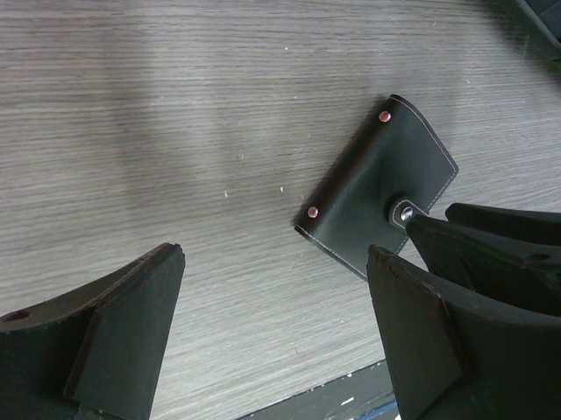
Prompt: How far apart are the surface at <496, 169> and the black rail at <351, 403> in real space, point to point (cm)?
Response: 24.1 cm.

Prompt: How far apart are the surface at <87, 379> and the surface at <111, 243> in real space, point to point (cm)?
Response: 11.3 cm.

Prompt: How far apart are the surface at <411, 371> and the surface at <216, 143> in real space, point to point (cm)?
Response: 13.8 cm.

